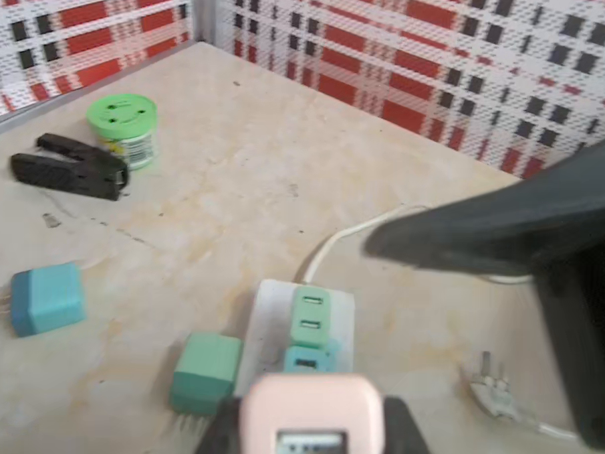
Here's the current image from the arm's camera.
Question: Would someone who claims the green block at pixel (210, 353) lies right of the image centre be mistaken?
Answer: yes

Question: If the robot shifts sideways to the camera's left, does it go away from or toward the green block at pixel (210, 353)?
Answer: toward

